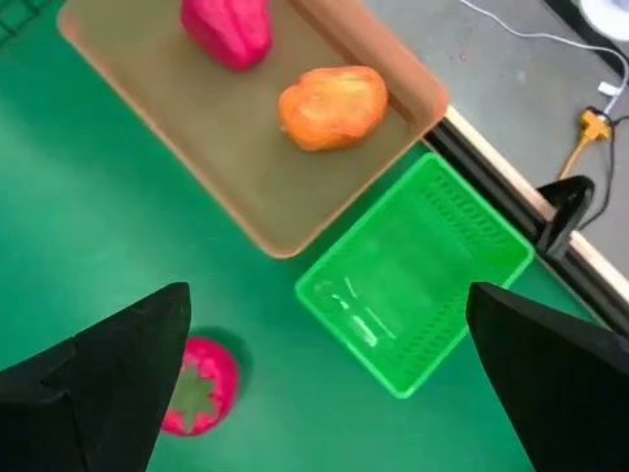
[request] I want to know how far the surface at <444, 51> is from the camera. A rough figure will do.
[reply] Maybe 133 centimeters.
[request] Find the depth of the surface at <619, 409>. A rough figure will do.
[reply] About 7 centimeters.
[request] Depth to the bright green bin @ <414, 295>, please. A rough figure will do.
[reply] 37 centimeters, roughly.
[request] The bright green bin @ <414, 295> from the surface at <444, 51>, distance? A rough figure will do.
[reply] Around 119 centimeters, point to point.
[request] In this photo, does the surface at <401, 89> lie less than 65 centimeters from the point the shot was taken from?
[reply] Yes
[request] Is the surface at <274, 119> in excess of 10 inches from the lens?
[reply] Yes
